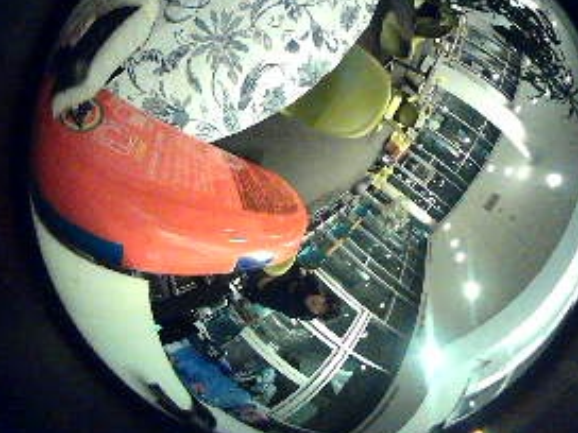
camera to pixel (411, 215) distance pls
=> roughly 4.37 m
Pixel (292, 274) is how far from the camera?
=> roughly 1.49 m
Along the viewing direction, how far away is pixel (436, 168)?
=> roughly 3.77 m
